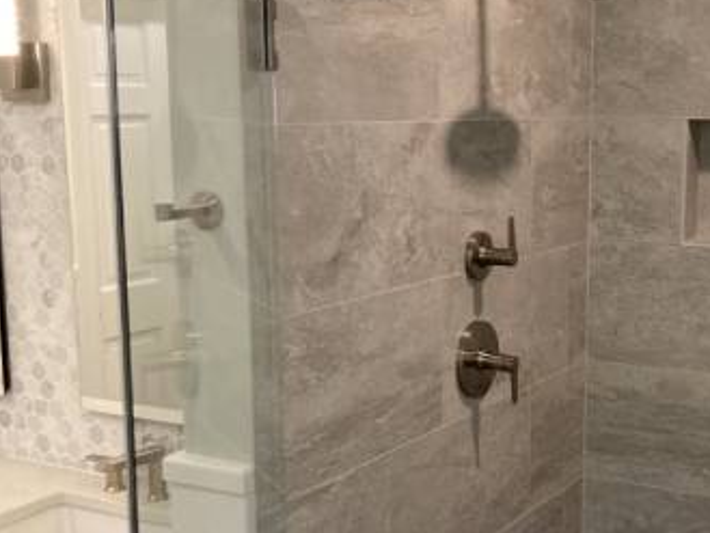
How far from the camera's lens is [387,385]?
1895mm

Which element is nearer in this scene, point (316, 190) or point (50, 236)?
point (316, 190)

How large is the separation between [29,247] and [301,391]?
91 cm

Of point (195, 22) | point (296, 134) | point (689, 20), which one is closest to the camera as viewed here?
point (195, 22)

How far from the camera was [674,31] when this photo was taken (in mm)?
2418

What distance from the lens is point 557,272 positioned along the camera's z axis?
2456mm

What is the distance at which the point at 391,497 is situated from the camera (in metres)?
1.92

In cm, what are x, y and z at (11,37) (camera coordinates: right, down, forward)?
(-65, -44, 226)

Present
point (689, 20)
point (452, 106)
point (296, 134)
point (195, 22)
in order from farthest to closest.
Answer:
point (689, 20) > point (452, 106) > point (296, 134) > point (195, 22)

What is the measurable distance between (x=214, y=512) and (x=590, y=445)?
56.2 inches

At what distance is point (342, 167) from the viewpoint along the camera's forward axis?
1.75 m

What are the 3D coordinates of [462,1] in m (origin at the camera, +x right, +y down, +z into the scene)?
(0.19, -0.48, 2.01)

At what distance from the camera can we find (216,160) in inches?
53.5

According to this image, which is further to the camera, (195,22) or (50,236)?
(50,236)

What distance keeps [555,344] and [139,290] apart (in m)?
1.47

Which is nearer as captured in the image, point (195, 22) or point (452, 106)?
point (195, 22)

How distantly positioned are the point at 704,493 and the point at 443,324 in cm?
88

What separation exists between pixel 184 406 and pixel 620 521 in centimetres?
162

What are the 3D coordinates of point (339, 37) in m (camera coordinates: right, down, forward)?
(-0.02, -0.34, 1.71)

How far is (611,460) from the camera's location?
2601mm

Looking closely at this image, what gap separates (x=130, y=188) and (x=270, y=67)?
48 centimetres

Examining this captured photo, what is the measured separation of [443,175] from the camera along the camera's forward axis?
6.59 feet

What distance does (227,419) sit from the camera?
1431 mm
